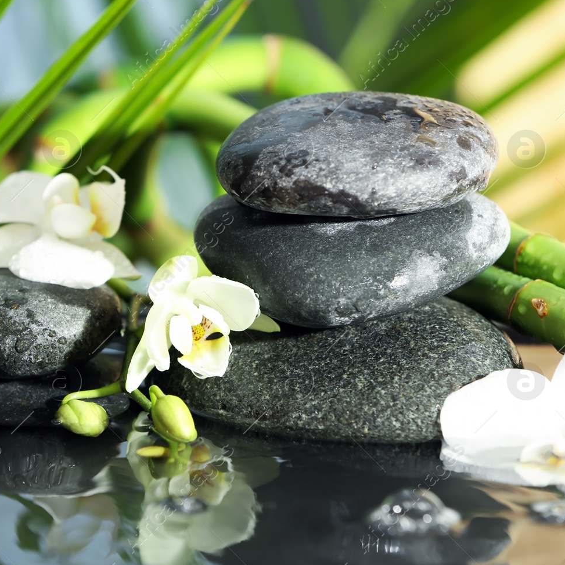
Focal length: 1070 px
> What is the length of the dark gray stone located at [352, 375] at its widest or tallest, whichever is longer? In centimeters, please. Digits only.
10.1
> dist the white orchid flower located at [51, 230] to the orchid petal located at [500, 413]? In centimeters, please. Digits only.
15.1
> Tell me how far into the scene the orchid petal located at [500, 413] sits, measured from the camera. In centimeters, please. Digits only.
29.6
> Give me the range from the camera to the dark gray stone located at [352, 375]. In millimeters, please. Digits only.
305
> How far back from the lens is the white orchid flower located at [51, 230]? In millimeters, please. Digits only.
350
